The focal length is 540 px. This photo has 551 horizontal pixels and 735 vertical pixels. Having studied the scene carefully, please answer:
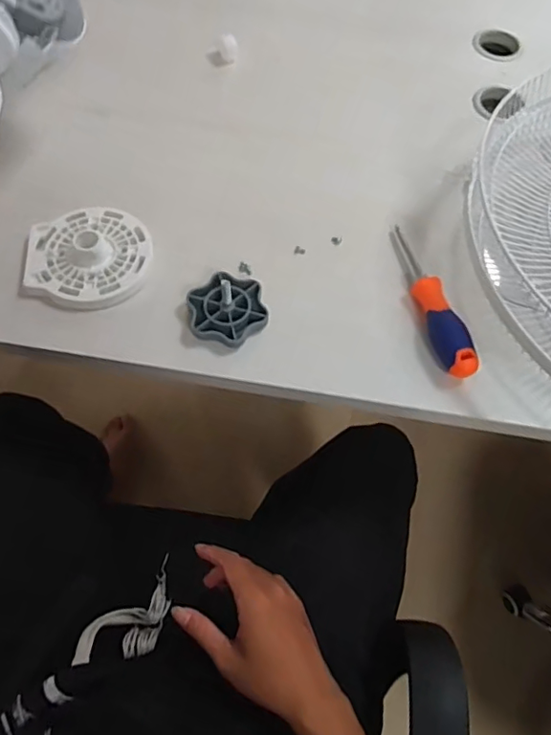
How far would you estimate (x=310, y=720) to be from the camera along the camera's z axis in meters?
0.401

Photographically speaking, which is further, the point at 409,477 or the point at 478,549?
the point at 478,549

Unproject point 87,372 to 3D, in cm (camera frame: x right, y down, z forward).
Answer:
(-43.4, 1.2, 125.5)

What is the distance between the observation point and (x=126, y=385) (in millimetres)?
1277

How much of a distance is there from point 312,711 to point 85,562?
0.308 meters

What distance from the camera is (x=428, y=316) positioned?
0.527m

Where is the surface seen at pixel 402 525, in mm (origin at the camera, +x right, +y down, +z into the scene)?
(159, 199, 681)

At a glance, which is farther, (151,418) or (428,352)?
(151,418)

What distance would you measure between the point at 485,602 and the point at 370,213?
37.04 inches

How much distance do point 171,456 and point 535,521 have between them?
2.711 ft

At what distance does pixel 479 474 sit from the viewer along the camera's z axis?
4.092 feet

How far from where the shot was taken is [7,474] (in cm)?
73.7

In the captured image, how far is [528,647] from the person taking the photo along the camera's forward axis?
3.577 ft

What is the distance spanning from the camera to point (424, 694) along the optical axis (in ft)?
1.564

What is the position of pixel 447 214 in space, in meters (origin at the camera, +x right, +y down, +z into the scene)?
(0.189, -0.168, 0.597)

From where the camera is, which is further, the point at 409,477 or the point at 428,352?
the point at 409,477

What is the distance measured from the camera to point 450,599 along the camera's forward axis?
1191mm

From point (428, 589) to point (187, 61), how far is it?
3.706 ft

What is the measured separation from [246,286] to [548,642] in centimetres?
100.8

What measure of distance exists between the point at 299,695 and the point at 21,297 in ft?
1.428

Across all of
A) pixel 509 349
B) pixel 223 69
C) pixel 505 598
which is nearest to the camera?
pixel 509 349

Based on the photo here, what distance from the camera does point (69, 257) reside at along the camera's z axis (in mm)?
539

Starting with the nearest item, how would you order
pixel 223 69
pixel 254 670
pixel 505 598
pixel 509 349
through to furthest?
pixel 254 670 → pixel 509 349 → pixel 223 69 → pixel 505 598
